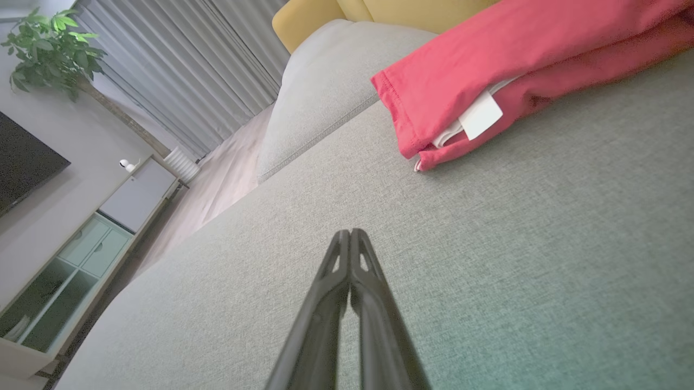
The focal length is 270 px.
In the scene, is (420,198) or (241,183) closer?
(420,198)

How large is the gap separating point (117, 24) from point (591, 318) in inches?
175.55

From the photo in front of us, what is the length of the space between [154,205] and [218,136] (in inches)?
64.54

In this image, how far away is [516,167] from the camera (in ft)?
0.57

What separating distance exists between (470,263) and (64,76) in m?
3.83

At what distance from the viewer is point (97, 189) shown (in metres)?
2.40

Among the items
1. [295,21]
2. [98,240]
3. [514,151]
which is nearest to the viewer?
[514,151]

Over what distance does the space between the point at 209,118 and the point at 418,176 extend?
13.519 ft

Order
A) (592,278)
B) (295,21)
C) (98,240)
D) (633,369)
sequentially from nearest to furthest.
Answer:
(633,369), (592,278), (98,240), (295,21)

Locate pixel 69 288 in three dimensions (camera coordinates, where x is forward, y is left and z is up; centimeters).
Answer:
(173.9, 190.1, -49.3)

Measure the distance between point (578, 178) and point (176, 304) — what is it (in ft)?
1.32

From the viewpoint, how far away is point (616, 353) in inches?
4.04

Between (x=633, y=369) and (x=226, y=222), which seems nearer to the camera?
(x=633, y=369)

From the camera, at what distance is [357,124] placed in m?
0.38

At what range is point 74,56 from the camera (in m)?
2.36

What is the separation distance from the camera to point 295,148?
23.86 inches

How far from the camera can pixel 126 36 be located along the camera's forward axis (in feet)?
9.63

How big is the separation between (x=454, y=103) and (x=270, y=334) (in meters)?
0.22

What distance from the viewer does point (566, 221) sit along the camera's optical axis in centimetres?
14.0

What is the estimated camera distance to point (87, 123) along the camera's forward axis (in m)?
2.62

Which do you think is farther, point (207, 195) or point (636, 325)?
point (207, 195)

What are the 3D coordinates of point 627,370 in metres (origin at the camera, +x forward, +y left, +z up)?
(0.098, -0.110, -0.061)

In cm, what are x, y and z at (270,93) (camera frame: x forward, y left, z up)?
(348.7, 100.5, 162.1)
